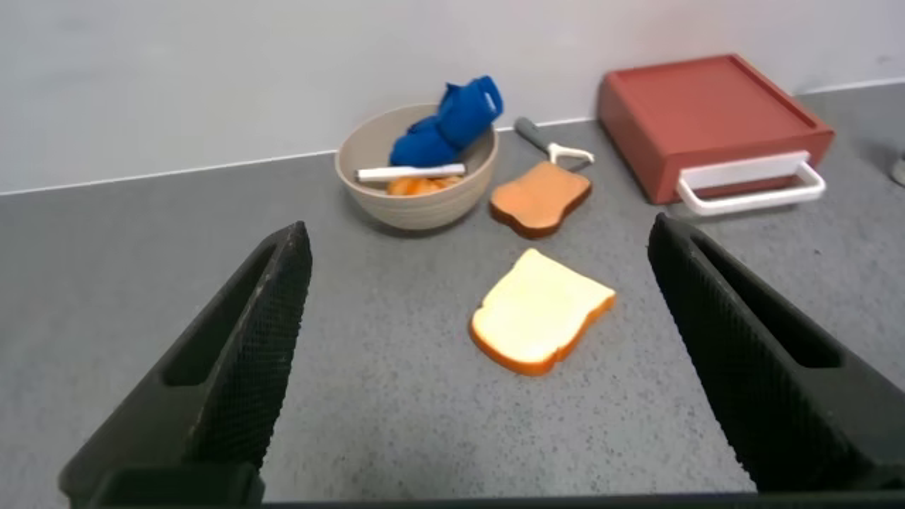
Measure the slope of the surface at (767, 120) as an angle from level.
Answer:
roughly 1 degree
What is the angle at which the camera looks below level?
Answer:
roughly 47 degrees
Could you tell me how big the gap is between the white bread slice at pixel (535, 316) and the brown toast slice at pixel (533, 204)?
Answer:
roughly 3.2 cm
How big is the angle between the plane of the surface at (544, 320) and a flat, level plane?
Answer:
roughly 1 degree
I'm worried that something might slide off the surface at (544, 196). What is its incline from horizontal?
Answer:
roughly 2 degrees
